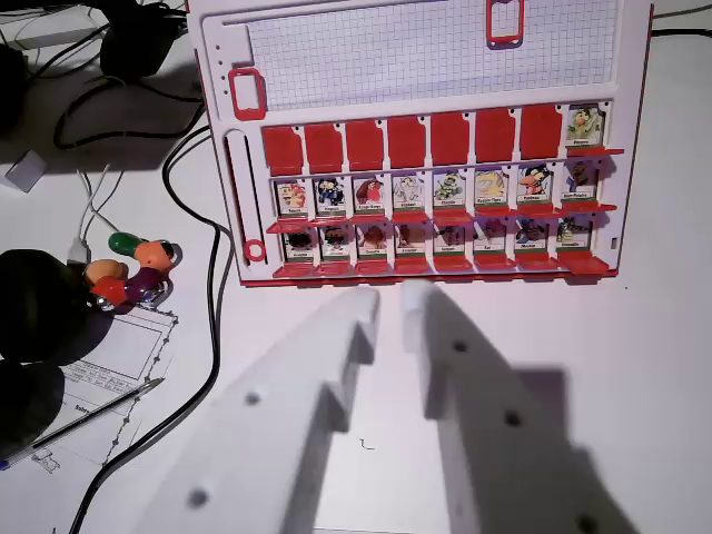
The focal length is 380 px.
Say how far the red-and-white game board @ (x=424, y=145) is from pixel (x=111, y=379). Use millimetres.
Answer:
Approx. 318 millimetres.
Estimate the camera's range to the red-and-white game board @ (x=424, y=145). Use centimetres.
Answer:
Approx. 28.7 centimetres.
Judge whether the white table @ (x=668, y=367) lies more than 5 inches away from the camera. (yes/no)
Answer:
Yes.
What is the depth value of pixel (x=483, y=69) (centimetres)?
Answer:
Approx. 26.9 centimetres.
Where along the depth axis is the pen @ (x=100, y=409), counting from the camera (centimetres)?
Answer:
Approx. 31.3 centimetres.
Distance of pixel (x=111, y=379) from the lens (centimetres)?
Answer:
Approx. 32.3 centimetres.
